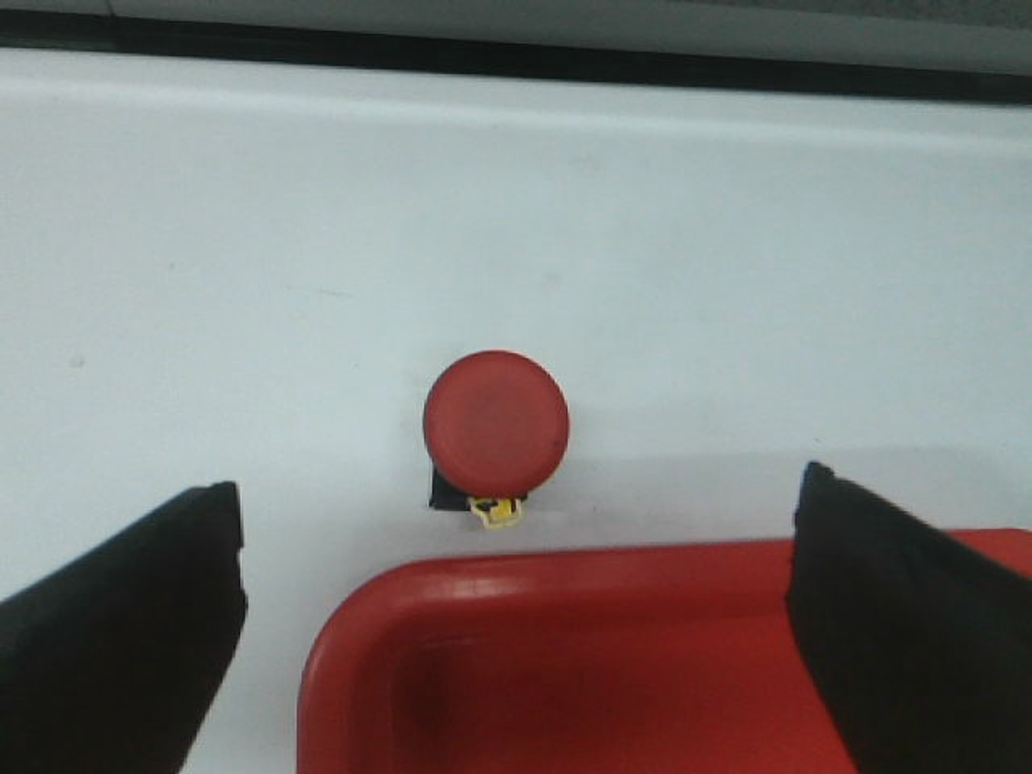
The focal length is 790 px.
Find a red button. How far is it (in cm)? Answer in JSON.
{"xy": [495, 423], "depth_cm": 20.9}
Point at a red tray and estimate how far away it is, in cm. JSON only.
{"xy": [613, 568], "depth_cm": 24.5}
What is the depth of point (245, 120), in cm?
30.3
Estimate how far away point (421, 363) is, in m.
0.286
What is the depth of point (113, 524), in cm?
25.5
